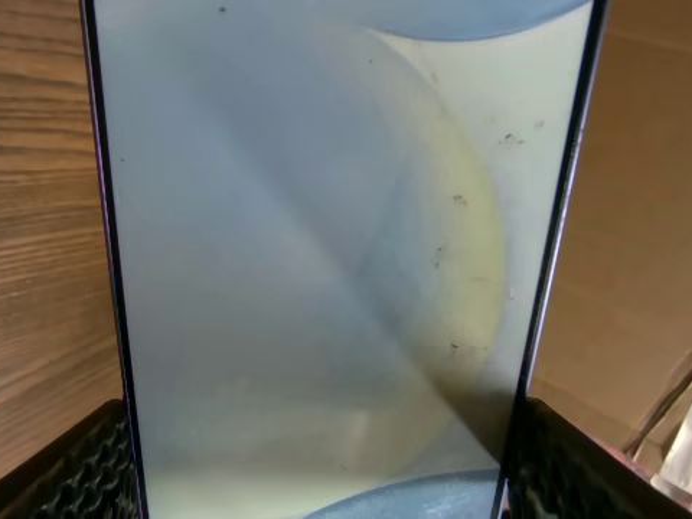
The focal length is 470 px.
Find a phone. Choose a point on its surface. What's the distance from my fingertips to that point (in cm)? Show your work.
Where the fingertips would meet: pixel (299, 426), depth ≈ 9.5 cm
Phone: pixel (336, 137), depth ≈ 7.3 cm
Forward = object depth − fingertip depth = 7.3 − 9.5 = -2.2 cm
Right of the fingertips ≈ 0.6 cm
Down from the fingertips ≈ -5.3 cm
Total distance = √(forward² + right² + down²) = √((-2.2)² + 0.6² + (-5.3)²) = 5.8 cm
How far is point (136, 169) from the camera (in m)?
0.074
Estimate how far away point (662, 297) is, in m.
0.720
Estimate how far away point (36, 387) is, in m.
0.276
